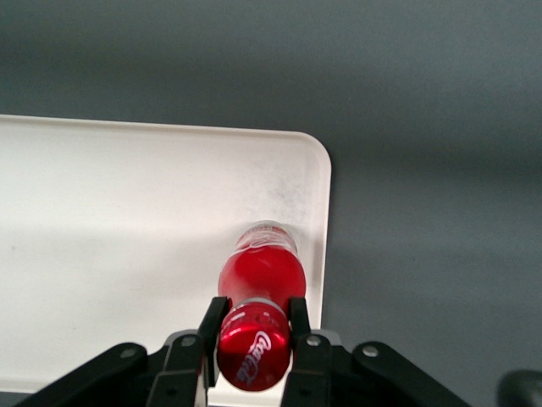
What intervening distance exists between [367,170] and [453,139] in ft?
0.298

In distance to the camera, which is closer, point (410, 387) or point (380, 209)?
point (410, 387)

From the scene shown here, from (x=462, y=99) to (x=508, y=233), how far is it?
0.140 metres

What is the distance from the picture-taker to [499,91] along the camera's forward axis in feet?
1.044

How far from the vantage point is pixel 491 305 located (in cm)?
32.0

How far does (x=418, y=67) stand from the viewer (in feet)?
1.044

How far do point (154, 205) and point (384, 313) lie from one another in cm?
25.0

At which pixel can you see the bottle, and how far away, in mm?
(258, 289), 148 mm

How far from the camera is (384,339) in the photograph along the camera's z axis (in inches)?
12.65

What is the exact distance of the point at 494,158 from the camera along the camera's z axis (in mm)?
319

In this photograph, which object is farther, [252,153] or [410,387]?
[252,153]

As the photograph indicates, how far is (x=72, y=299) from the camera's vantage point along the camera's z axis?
321 millimetres

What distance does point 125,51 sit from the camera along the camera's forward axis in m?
0.319

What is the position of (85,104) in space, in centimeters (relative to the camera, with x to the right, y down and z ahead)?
(-18.8, -9.8, 32.0)

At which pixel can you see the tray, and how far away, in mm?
(128,221), 320 mm

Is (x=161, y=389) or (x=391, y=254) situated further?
(x=391, y=254)

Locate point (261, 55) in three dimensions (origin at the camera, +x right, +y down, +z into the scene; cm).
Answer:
(-1.3, -14.5, 31.9)

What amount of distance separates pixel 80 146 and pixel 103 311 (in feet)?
0.542

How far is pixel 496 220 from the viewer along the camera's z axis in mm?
319
